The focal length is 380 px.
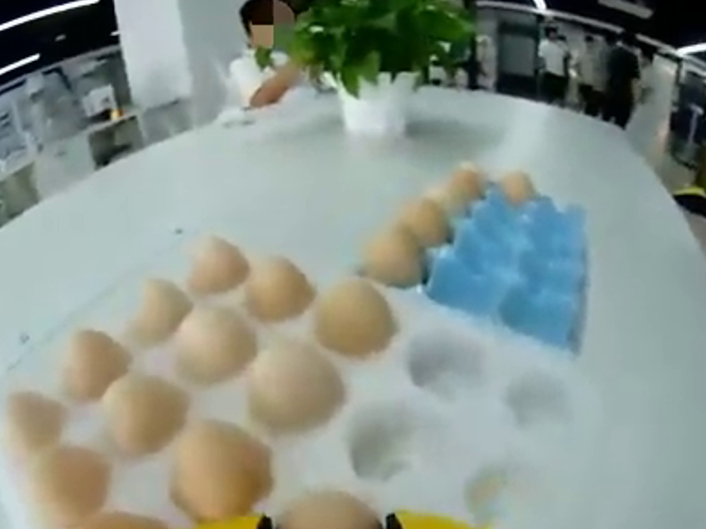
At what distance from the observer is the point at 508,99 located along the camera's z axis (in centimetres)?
145.2

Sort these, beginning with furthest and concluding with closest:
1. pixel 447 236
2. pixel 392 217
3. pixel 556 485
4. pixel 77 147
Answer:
1. pixel 77 147
2. pixel 392 217
3. pixel 447 236
4. pixel 556 485

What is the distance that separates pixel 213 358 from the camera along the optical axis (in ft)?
0.539

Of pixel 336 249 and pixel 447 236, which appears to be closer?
pixel 447 236

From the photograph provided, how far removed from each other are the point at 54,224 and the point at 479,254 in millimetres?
641

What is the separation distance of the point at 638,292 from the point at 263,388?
1.124 feet

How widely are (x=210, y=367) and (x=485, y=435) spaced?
5.07 inches

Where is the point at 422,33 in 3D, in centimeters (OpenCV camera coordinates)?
(12.9, -41.9, 57.9)

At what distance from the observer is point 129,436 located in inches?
5.02

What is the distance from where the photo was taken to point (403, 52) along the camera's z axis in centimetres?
58.7

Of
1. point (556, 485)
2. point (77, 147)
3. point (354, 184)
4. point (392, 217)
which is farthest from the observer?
point (77, 147)

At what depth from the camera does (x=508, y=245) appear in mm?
271

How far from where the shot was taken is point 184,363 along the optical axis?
16.6 cm

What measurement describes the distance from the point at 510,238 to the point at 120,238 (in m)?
0.419

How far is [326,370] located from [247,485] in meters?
0.062

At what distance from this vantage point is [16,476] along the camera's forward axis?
0.098 m

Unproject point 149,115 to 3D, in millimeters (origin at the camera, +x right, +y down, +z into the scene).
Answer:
(-1821, -1486, 2985)

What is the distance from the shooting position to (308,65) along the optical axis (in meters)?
0.639

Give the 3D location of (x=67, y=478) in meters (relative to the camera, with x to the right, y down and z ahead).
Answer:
(-0.114, 0.079, 0.100)

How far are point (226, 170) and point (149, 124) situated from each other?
319.9 centimetres

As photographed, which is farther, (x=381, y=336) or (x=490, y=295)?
(x=490, y=295)

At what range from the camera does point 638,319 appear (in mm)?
254

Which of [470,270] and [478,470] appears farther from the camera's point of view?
[470,270]
